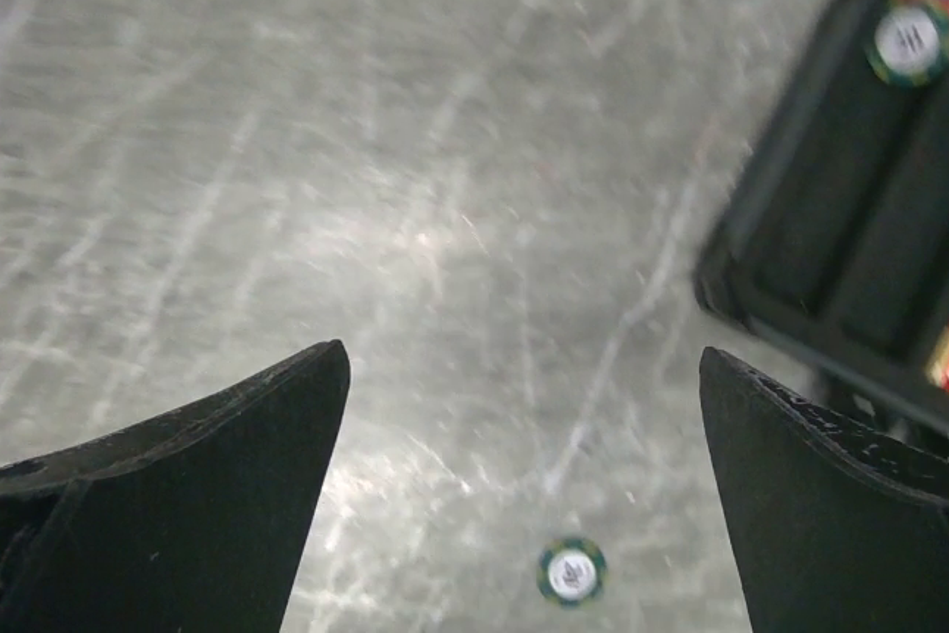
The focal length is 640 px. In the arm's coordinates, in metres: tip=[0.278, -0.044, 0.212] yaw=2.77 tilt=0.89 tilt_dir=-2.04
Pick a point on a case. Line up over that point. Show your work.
Case: at (883, 199)
Going straight down, the gripper lands at: (490, 315)
Gap right in the picture: about 0.194 m
Gap up in the picture: about 0.063 m
Picture right, in the arm's axes = (cos(yaw), sin(yaw)) = (cos(2.77), sin(2.77)) = (-0.932, 0.363)
Picture up, in the arm's axes = (-sin(yaw), cos(yaw)) = (-0.363, -0.932)
Move = gap right * picture right + gap up * picture up = 0.194 * (-0.932, 0.363) + 0.063 * (-0.363, -0.932) = (-0.204, 0.012) m
New position = tip + move = (0.278, -0.044) + (-0.204, 0.012) = (0.074, -0.032) m
Distance to move = sqrt((-0.204)^2 + 0.012^2) = 0.204 m
Lined up to begin with (within 0.02 m)? 0.204 >= 0.02, so no
